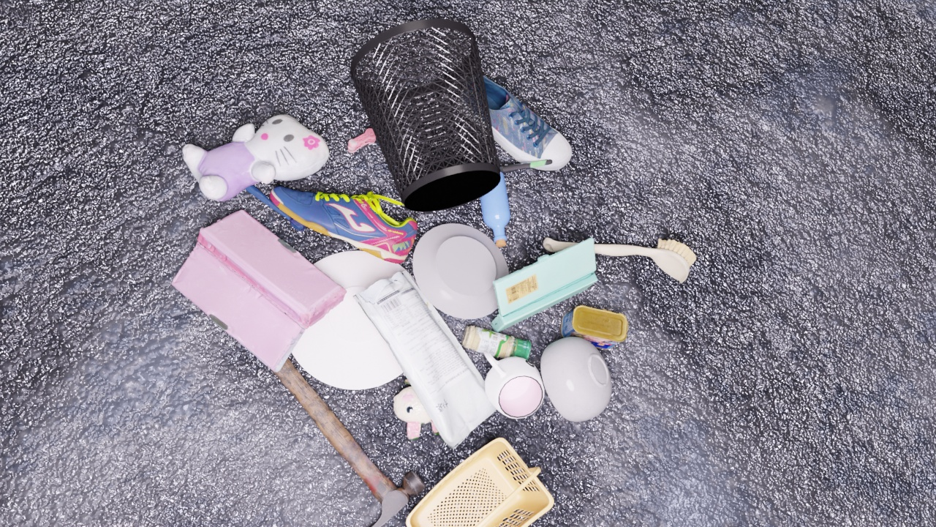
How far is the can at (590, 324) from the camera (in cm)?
111.9
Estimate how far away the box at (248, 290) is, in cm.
102.4
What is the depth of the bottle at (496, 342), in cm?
109.0
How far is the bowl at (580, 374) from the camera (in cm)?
105.2
